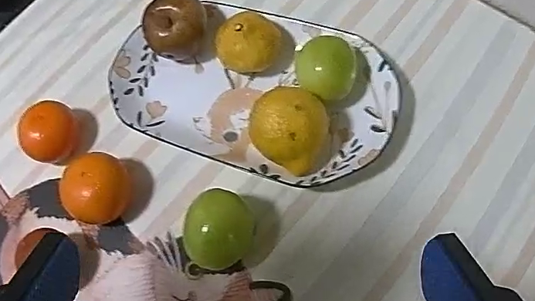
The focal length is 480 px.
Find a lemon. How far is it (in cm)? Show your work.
Pixel: (288, 125)
Opposite edges: (255, 103), (325, 149)
Apparent size = √((325 - 255)² + (149 - 103)²) = 84 px
Physical size ≈ 6.6 cm
Distance from the camera = focal length × physical size / apparent size = 480 × 6.6 / 84 = 37.7 cm
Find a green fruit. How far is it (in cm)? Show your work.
Pixel: (219, 226)
Opposite edges: (218, 188), (218, 270)
Apparent size = 270 - 188 = 82 px
Physical size ≈ 6.3 cm
Distance from the camera = focal length × physical size / apparent size = 480 × 6.3 / 82 = 36.9 cm
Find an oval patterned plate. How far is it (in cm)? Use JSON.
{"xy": [189, 104], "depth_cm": 45.4}
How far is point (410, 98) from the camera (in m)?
0.422
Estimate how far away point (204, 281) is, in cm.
37.2
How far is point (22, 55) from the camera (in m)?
0.549
